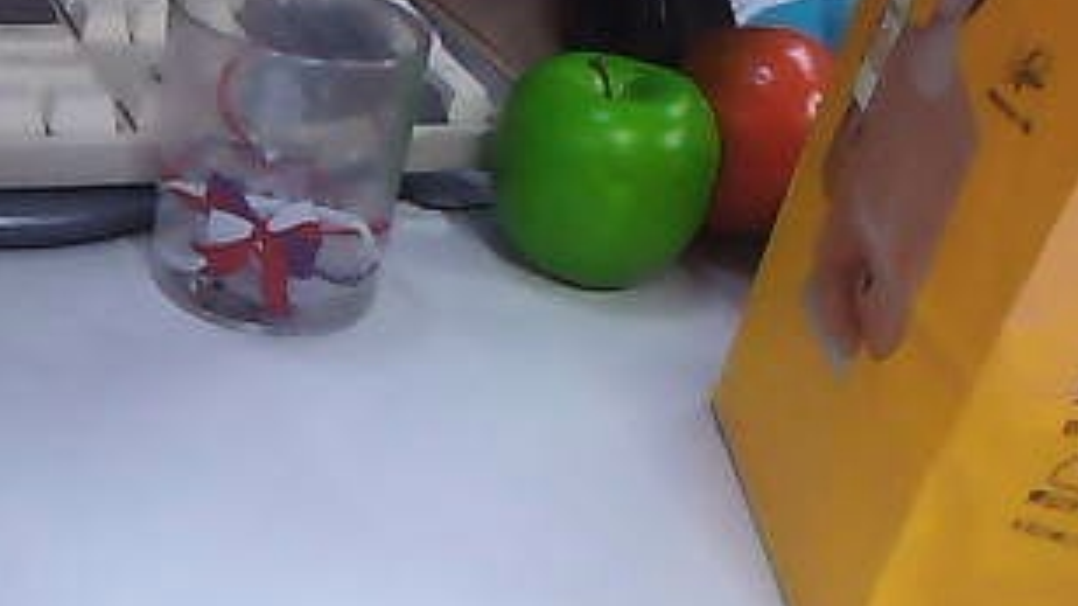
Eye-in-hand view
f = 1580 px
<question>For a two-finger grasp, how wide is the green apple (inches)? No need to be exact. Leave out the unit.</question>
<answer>3</answer>
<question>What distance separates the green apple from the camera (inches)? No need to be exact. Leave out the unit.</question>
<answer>21</answer>
